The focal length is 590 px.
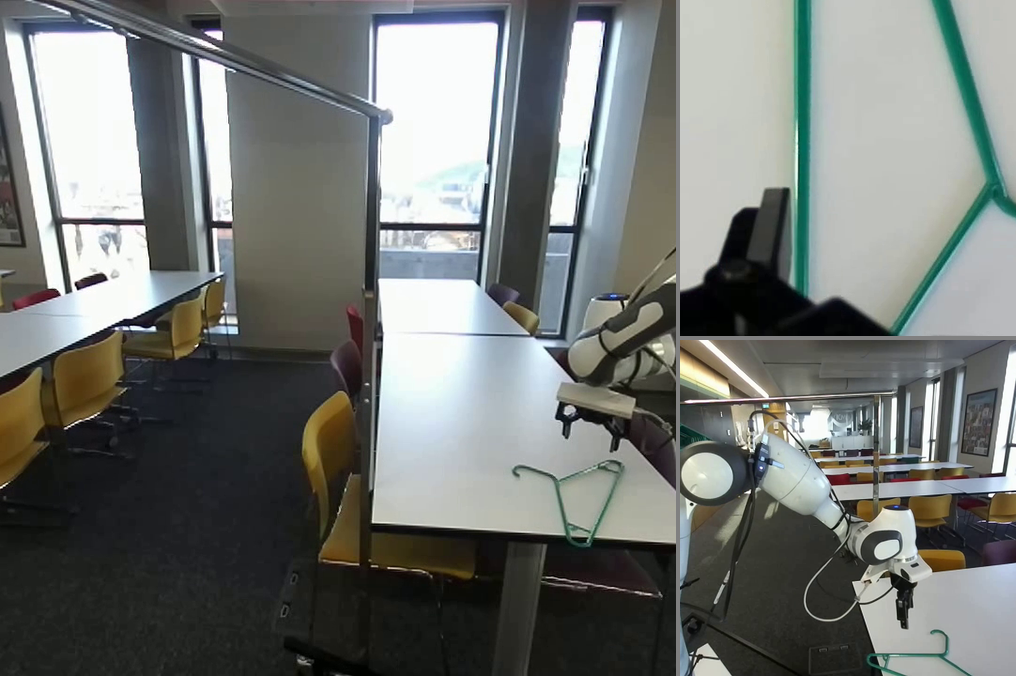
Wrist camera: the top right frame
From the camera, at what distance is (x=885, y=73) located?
0.327m

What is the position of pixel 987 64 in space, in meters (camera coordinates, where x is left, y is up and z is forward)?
(-0.077, 0.058, 0.326)

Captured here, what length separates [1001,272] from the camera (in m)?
0.401

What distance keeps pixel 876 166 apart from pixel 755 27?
4.33 inches

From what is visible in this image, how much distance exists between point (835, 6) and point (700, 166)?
0.417 feet

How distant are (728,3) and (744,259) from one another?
21.5 cm

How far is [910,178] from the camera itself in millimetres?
362

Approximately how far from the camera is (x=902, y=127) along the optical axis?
344 mm

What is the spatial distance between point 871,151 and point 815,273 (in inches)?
3.90

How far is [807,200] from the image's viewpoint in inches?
14.37

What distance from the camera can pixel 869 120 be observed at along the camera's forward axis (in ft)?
1.119

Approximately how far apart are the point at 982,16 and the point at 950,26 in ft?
0.061

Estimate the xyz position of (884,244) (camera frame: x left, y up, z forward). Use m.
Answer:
(-0.024, -0.050, 0.387)

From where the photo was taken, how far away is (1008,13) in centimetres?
31.1

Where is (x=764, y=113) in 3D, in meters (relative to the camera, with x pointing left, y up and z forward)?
(0.048, 0.032, 0.337)

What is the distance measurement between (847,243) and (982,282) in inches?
3.83

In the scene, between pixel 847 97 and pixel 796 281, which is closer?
pixel 847 97

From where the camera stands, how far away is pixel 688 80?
325mm

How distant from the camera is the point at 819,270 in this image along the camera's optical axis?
15.58 inches
